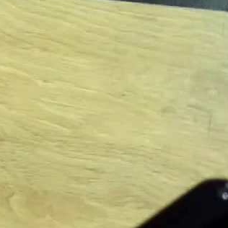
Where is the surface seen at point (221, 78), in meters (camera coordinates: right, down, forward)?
(0.075, -0.025, 0.366)

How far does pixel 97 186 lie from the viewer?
407 mm

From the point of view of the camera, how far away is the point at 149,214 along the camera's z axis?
0.389 metres

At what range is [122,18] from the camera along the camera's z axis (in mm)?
398

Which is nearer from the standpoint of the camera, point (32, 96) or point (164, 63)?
point (164, 63)

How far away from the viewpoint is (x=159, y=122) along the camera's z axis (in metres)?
0.386

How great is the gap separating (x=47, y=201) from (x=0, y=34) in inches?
5.33

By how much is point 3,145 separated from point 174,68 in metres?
0.152

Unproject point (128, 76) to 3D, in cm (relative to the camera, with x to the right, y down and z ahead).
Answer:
(1.2, -2.8, 39.6)

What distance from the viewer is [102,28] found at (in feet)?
1.329

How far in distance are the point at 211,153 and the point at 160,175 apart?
4.2 centimetres

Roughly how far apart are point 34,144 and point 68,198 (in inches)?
1.96

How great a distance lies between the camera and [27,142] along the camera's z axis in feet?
1.421

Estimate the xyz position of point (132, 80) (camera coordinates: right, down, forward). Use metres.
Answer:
(0.014, -0.025, 0.395)

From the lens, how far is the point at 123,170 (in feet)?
1.305

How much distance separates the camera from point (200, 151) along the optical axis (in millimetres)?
372

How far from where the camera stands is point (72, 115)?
41.6cm

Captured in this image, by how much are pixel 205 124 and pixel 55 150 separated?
0.120 meters

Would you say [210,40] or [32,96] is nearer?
[210,40]

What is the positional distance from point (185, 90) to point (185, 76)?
10 millimetres
